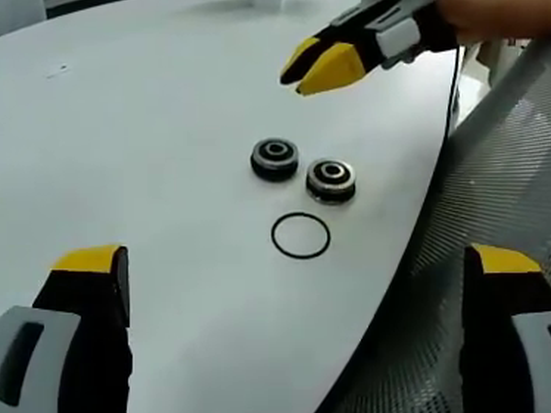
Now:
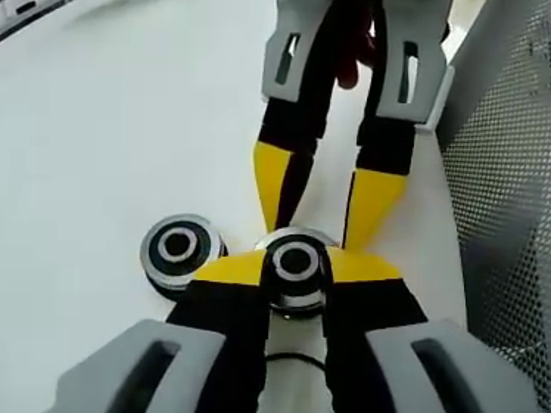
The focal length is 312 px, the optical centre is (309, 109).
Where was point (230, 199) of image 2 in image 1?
[307, 144]
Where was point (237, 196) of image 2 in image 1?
[311, 144]
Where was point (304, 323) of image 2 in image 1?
[324, 205]
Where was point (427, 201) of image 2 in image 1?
[415, 180]
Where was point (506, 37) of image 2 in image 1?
[502, 102]
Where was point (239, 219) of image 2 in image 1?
[309, 154]
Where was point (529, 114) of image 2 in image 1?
[494, 149]
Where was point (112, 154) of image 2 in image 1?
[239, 104]
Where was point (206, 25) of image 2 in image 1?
hidden
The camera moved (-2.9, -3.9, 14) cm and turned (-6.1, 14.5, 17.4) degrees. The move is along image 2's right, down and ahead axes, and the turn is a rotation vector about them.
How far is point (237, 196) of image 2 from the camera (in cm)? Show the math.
Match in image 1: (311, 144)
Lens distortion: small
Corrected for the turn = (311, 144) rotated by (6.1, -14.5, -17.4) degrees = (238, 121)
Parallax in y = 121 - 196 = -75 px
Pixels from centre = 121 - 109 = 12 px
Depth = (focal length × move down - pixels from centre × move ahead) / parallax = (312 × (-3.9) - 12 × 14) / (-75) = (-1216.8 - 168) / (-75) = -1384.8 / (-75) = 18.5 cm
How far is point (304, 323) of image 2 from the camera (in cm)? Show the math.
Match in image 1: (324, 205)
Lens distortion: too large to triangulate
Estimated depth ≈ 11.4 cm
